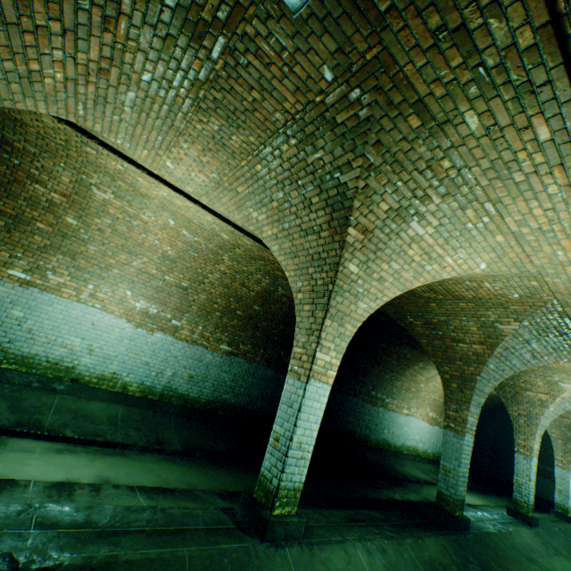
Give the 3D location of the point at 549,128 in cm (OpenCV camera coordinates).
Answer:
(212, -126, 230)

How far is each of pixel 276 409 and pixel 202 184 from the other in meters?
7.49

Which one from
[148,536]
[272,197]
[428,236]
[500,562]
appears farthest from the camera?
[500,562]

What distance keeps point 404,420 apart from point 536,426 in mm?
5402

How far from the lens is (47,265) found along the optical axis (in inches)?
243

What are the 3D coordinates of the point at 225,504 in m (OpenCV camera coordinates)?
(-0.94, 3.41, 4.44)

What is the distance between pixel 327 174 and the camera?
340cm

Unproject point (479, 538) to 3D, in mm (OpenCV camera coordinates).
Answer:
(4089, 5329, 6016)

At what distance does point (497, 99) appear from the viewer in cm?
222

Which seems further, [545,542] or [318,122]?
[545,542]

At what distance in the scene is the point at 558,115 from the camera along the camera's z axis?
86.4 inches

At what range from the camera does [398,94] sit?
8.18 ft

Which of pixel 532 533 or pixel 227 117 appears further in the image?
pixel 532 533

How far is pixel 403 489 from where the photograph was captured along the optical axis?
9.78m

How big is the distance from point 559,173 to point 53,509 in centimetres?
564

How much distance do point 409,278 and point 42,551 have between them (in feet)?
15.8

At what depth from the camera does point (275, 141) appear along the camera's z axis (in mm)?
3477

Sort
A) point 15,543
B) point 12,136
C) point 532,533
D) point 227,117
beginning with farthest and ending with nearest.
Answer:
point 532,533
point 12,136
point 227,117
point 15,543

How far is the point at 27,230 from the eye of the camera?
5.94 meters

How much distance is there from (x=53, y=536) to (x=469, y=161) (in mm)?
5006

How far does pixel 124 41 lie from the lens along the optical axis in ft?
8.41

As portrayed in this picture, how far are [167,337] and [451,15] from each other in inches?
306

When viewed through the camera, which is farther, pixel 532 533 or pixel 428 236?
pixel 532 533
